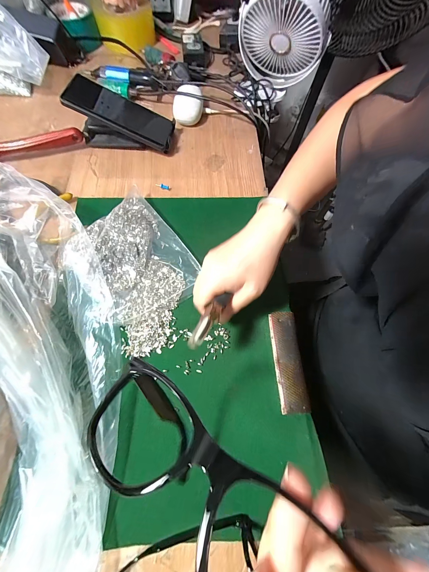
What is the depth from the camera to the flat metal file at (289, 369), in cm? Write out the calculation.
Opposite edges: (281, 311), (296, 414)
Actual size parallel to the image plane ~ 12.7 cm
Size in the image = sqrt((296 - 281)**2 + (414 - 311)**2) = 104 px
Focal length ~ 240 px
Distance from the camera = focal length * actual size / size in the image = 240 * 12.7 / 104 = 29.3 cm
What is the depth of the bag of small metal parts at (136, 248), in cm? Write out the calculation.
Opposite edges: (141, 196), (179, 301)
Actual size parallel to the image plane ~ 15.3 cm
Size in the image = sqrt((179 - 141)**2 + (301 - 196)**2) = 112 px
Distance from the camera = focal length * actual size / size in the image = 240 * 15.3 / 112 = 32.8 cm
